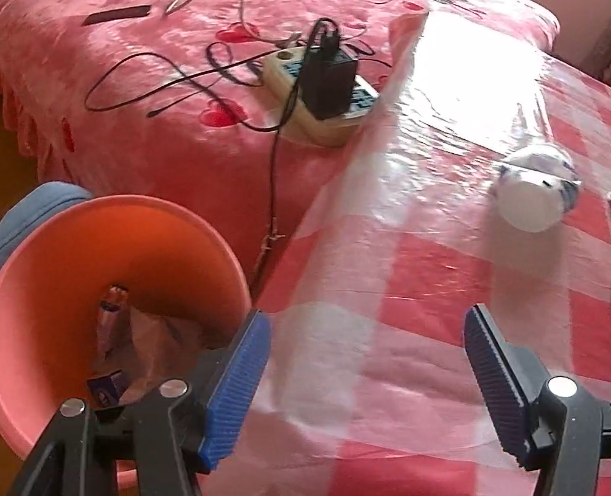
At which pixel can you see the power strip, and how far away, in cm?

(320, 129), 36.9cm

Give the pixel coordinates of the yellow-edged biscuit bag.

This image doesn't seem to have a yellow-edged biscuit bag in it.

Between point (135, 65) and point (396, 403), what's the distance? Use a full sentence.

A string stretched from point (135, 65) to point (396, 403) would measure 51.8cm.

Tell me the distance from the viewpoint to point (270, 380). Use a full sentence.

Relative to the camera, point (270, 380) sits at a depth of 15.7cm.

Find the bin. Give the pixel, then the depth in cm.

(69, 272), 28.3cm

